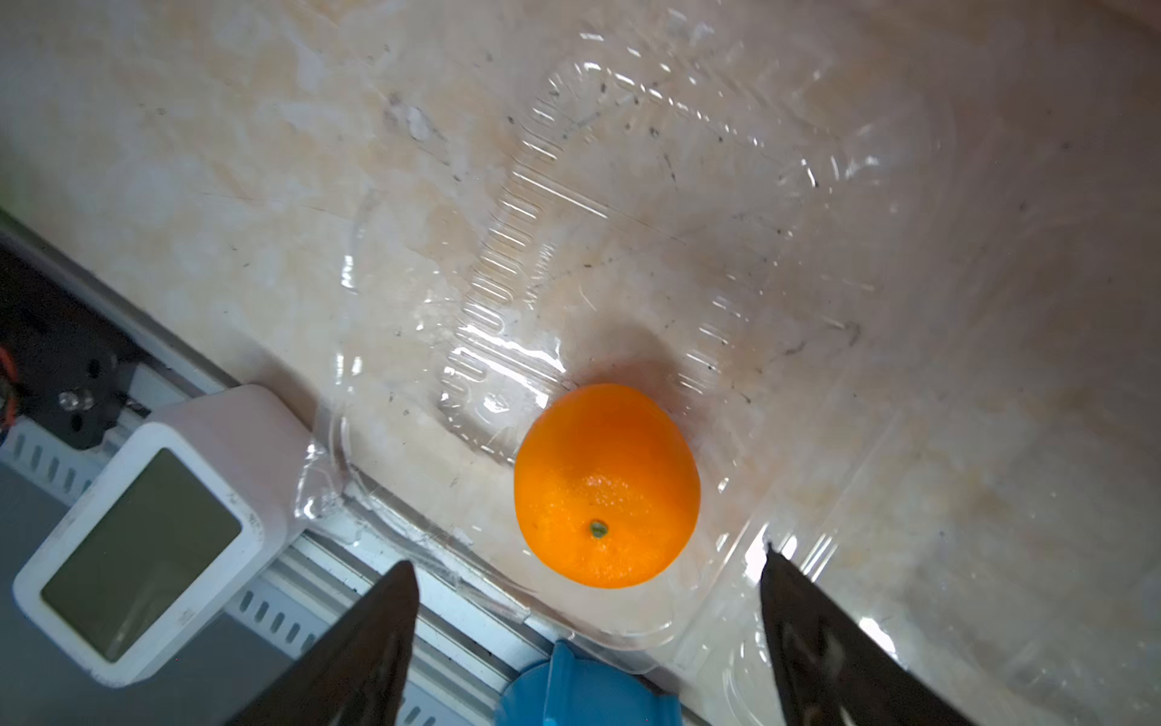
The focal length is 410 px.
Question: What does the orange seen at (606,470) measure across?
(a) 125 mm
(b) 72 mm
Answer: (b)

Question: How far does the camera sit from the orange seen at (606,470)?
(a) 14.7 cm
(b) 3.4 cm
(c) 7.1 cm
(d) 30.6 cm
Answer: (a)

